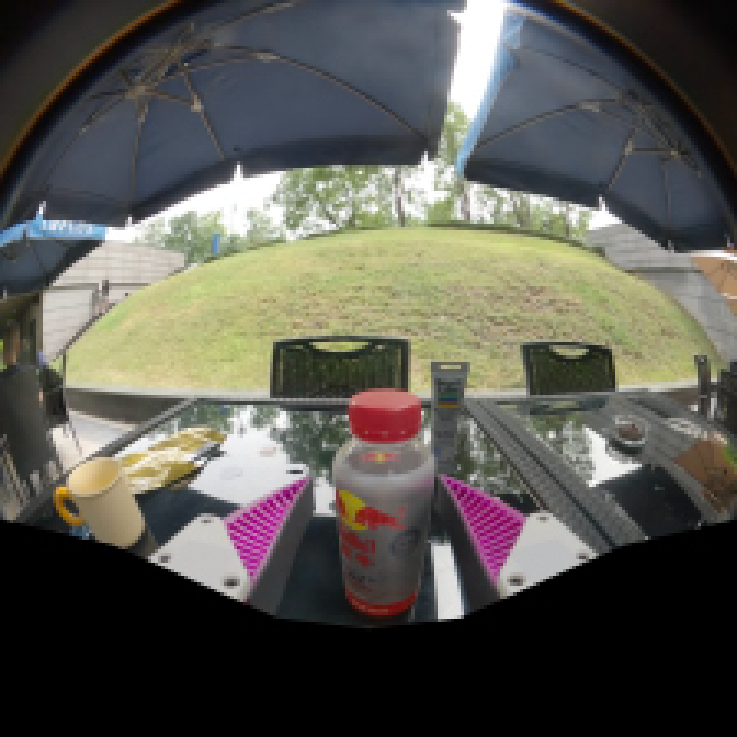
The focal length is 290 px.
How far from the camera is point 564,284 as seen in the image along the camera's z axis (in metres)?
3.590

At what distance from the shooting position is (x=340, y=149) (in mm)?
1362

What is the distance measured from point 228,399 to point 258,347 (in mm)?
2552

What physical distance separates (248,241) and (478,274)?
3.846 meters

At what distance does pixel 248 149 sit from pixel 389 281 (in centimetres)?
259.5

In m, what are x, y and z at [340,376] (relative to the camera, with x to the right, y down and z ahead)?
(-0.093, 0.029, 0.938)

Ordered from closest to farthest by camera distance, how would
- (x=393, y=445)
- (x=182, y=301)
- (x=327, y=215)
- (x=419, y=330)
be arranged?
(x=393, y=445) < (x=419, y=330) < (x=182, y=301) < (x=327, y=215)

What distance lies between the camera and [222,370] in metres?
2.931

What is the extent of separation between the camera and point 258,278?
396.5cm

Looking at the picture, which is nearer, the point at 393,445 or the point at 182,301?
the point at 393,445

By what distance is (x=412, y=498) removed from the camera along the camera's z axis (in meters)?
0.137

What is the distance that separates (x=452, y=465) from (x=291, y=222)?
16.176ft

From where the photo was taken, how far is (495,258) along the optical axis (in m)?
3.948

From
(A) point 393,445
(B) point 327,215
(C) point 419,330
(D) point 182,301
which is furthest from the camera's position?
(B) point 327,215

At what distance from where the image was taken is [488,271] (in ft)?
12.354

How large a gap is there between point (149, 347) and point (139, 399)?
5.428 feet

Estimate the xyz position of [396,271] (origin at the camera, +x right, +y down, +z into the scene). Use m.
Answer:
(0.376, -1.324, 3.798)

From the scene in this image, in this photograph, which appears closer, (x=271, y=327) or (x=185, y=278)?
(x=271, y=327)

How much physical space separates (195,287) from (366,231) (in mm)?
3021

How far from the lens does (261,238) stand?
440.5 cm

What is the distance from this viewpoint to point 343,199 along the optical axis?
163.40 inches

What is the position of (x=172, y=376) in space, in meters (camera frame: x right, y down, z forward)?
(-2.373, 0.107, 2.889)

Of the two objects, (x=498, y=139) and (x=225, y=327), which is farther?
(x=225, y=327)
